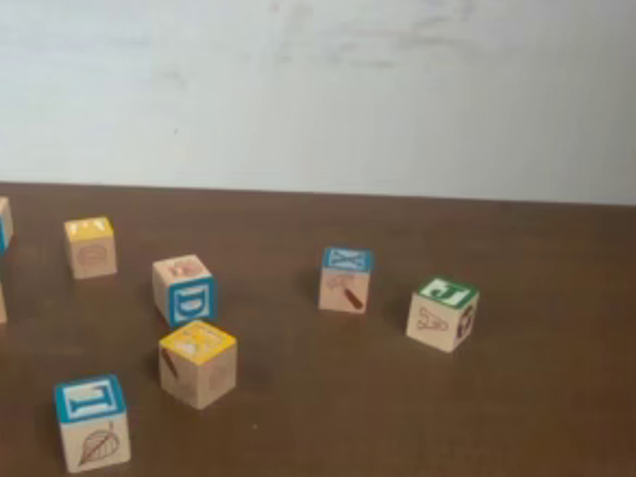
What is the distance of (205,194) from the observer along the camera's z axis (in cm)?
61.6

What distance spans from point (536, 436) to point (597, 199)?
33.7cm

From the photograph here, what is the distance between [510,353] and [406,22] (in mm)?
277

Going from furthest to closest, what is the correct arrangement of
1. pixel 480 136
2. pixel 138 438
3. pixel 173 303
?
pixel 480 136, pixel 173 303, pixel 138 438

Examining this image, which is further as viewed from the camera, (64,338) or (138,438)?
(64,338)

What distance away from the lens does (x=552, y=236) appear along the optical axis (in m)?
0.59

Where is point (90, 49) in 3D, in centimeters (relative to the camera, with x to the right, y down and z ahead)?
(-18.6, -15.5, 56.7)

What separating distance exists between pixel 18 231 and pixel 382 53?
32.1 centimetres

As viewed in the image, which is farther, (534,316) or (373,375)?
(534,316)

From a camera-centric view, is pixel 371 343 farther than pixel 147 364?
Yes

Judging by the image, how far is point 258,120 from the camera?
1.976 feet

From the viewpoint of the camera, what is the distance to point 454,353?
429 mm

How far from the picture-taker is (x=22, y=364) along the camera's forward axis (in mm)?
386

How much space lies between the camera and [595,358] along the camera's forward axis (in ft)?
1.43

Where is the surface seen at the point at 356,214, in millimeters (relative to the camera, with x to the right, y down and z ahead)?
(30, -19, 598)

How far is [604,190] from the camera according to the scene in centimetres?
64.4

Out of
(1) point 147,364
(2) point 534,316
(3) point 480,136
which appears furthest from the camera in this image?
(3) point 480,136

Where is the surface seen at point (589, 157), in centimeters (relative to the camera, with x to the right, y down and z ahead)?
(22.6, -6.7, 62.9)

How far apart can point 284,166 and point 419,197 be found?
122mm

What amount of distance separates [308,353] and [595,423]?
157 mm

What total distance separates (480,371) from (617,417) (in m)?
0.07

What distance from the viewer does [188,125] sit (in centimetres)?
60.0

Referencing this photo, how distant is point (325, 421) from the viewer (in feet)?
1.20
